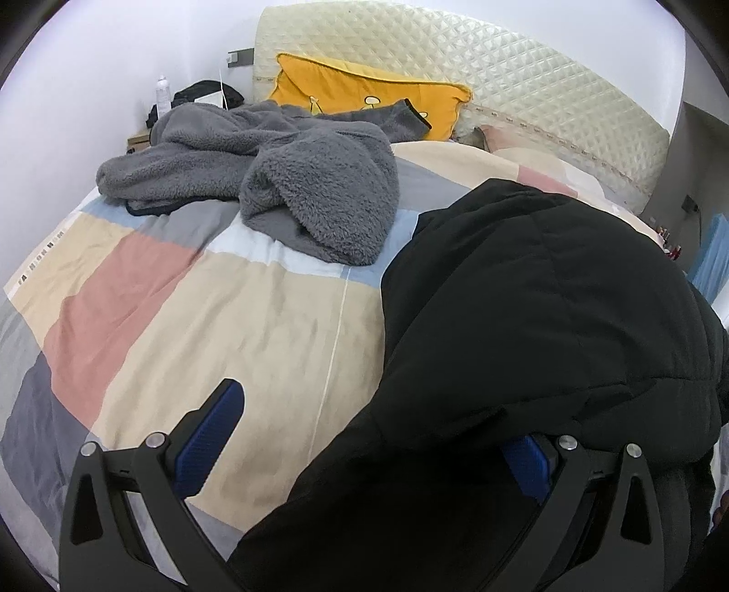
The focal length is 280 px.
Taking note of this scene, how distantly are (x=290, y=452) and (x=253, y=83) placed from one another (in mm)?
1223

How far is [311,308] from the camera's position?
0.840ft

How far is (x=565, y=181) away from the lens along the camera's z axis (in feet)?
1.826

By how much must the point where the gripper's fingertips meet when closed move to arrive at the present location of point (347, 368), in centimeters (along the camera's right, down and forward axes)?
(-1.1, 1.9, 8.7)

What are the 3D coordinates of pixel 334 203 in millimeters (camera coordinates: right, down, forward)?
(-30, -107, 296)

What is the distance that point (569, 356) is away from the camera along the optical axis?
87 mm

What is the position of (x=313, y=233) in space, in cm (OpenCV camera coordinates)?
(-5.2, -7.3, 29.7)

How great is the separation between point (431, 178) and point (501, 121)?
0.605 metres

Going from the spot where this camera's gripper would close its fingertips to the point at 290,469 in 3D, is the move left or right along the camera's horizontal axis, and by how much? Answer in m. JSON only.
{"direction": "left", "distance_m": 0.047}

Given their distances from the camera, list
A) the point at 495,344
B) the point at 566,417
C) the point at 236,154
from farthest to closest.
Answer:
the point at 236,154, the point at 495,344, the point at 566,417

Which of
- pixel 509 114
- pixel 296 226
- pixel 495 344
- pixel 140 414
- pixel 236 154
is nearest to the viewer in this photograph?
pixel 495 344

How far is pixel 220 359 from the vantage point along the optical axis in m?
0.203

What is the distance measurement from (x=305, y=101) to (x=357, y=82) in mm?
173

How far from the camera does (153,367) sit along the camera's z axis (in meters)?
0.180

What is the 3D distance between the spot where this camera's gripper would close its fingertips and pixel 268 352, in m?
0.116

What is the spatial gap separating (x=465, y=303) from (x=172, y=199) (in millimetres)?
437

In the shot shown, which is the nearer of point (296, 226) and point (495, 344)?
point (495, 344)

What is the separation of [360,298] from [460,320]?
0.519 ft

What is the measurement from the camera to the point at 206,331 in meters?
0.220

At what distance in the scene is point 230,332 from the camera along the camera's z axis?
225 millimetres

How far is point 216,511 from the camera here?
125 millimetres

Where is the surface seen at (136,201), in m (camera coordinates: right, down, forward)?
(-0.383, -0.168, 0.342)

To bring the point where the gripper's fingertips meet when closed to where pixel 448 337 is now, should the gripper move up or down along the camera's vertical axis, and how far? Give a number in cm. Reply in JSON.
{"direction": "up", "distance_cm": 1.9}

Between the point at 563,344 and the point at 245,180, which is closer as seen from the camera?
the point at 563,344

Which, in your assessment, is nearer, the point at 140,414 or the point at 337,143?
the point at 140,414

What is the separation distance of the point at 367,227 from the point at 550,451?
277 millimetres

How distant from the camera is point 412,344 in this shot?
0.134 m
